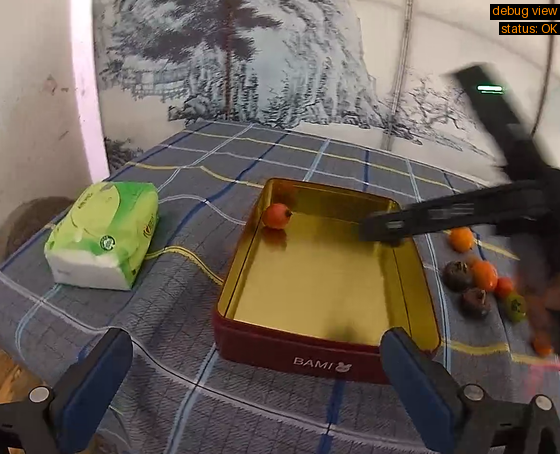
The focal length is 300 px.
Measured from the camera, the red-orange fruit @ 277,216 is 0.358 metres away.
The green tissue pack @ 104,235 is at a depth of 0.253 metres.
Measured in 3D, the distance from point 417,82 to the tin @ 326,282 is 0.734 metres.
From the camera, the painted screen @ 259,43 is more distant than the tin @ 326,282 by 0.417 metres.
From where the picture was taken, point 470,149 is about 0.772 metres away.
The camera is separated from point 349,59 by 0.727 metres.
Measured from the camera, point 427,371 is 0.074 metres away.
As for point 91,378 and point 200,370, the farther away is point 200,370.
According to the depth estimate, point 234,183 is 0.467 metres from the camera.
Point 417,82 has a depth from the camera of 0.727 metres.
